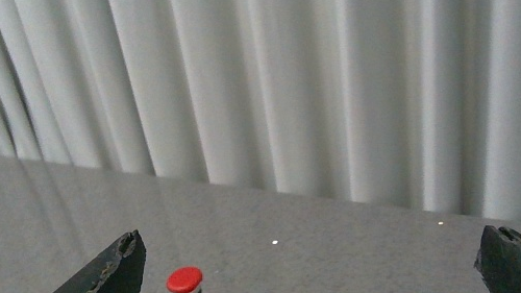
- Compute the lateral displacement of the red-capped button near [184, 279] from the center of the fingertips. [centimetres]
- left: 9.1 cm
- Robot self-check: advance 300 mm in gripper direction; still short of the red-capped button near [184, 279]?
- no
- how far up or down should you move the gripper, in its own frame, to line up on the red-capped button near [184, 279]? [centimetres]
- down: 26.0 cm
